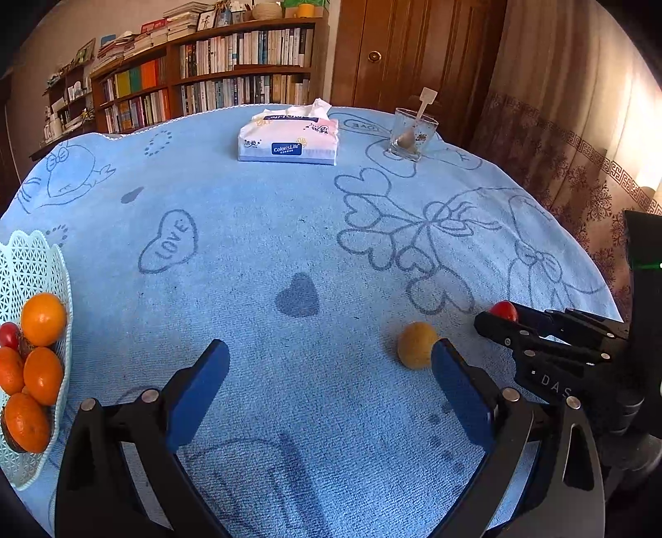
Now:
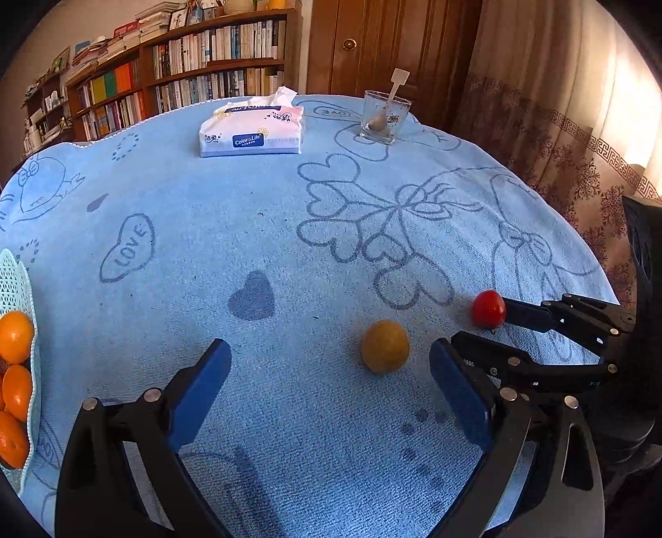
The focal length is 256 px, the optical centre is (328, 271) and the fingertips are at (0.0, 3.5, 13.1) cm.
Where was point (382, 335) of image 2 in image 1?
[415, 336]
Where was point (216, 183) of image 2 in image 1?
[255, 187]
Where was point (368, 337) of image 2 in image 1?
[403, 337]
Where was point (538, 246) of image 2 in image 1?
[550, 264]
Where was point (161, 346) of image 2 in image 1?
[207, 337]
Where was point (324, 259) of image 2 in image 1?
[362, 266]
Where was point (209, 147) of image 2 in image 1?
[248, 152]
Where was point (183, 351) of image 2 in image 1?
[232, 342]
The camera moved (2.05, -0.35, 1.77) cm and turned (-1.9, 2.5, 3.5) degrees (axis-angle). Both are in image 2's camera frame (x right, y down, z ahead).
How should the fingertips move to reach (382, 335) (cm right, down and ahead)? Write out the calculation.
Match in image 1: (415, 336)
Lens distortion: too large to triangulate
Depth ≈ 12.4 cm
Right of the camera = (x − centre x) × depth / focal length = (382 − 328) × 12.4 / 256 = 2.6 cm
Down from the camera = (y − centre y) × depth / focal length = (335 − 271) × 12.4 / 256 = 3.1 cm
From the fingertips = (right, down, depth) − fingertips = (2.6, 3.1, 12.4) − (0.0, 3.5, 13.1) = (2.6, -0.4, -0.7) cm
Is that point where the fingertips would close? maybe
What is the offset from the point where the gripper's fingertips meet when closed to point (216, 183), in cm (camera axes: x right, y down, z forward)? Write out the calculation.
Match in image 1: (255, 187)
Lens distortion: too large to triangulate
Depth ≈ 23.1 cm
Right of the camera ≈ -11.4 cm
Down from the camera ≈ -9.0 cm
From the fingertips = (right, down, depth) − fingertips = (-11.4, -9.0, 23.1) − (0.0, 3.5, 13.1) = (-11.4, -12.5, 10.0) cm
Is that point where the fingertips would close? no
